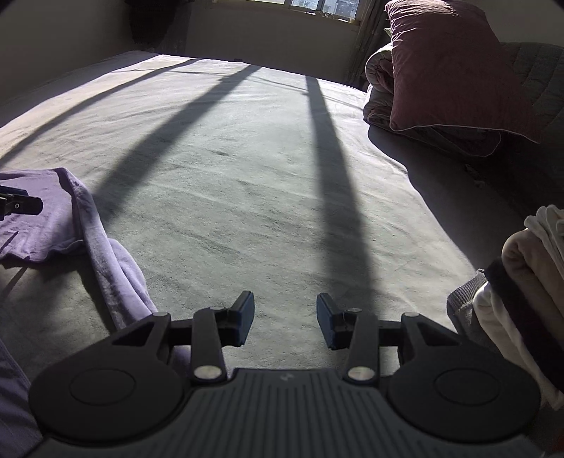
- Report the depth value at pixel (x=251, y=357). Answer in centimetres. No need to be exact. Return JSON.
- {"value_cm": 19}
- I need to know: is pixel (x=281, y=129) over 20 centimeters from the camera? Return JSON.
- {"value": true}
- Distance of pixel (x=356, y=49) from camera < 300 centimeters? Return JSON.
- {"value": true}
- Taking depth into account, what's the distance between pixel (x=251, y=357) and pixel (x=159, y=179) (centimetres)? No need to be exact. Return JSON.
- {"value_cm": 26}
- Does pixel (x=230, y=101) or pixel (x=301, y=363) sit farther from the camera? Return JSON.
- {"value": "pixel (x=230, y=101)"}
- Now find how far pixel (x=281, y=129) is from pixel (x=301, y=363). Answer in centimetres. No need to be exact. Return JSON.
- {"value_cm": 47}
